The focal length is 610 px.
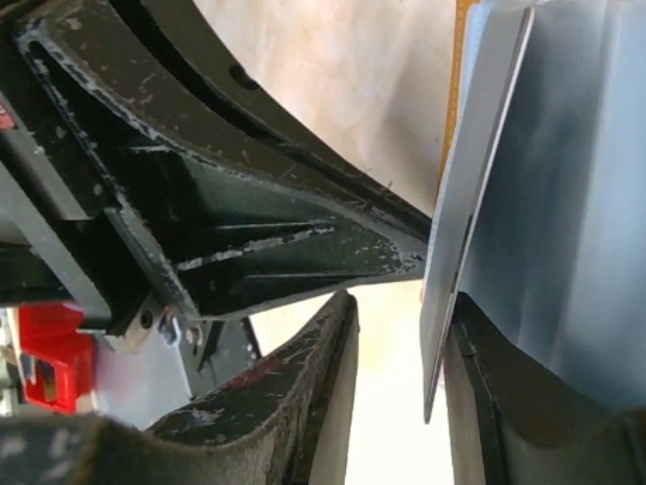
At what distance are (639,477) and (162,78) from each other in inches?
5.90

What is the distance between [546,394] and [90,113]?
0.128 meters

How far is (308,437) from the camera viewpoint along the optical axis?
0.260ft

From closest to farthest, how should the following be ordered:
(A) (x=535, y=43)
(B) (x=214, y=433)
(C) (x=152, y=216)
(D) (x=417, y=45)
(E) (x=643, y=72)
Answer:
1. (B) (x=214, y=433)
2. (E) (x=643, y=72)
3. (A) (x=535, y=43)
4. (C) (x=152, y=216)
5. (D) (x=417, y=45)

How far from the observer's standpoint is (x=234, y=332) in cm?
38.3

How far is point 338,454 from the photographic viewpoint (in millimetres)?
110

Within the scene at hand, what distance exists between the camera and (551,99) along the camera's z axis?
12.2 cm

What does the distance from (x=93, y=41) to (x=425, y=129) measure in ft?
0.334

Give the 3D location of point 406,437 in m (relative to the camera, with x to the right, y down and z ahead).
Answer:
(0.031, 0.072, 0.226)

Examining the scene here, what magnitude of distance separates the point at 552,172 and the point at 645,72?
1.07 inches

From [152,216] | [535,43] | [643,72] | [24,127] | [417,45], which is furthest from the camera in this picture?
[417,45]

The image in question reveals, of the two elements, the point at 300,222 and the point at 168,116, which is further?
the point at 300,222

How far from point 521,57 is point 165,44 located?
9.6cm

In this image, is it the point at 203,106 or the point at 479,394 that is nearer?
the point at 479,394

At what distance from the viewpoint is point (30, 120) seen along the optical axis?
15.0 centimetres

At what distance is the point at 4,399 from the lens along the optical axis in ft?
9.956

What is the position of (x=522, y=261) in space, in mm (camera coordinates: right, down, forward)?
(44, 4, 129)

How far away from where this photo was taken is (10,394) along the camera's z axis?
3.032m

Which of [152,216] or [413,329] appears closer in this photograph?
[152,216]

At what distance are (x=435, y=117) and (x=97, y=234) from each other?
0.108 m

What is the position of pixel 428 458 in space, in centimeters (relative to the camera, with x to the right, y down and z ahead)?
(3.8, 7.6, 21.5)

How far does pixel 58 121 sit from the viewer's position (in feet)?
0.510

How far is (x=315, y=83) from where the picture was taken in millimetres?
269
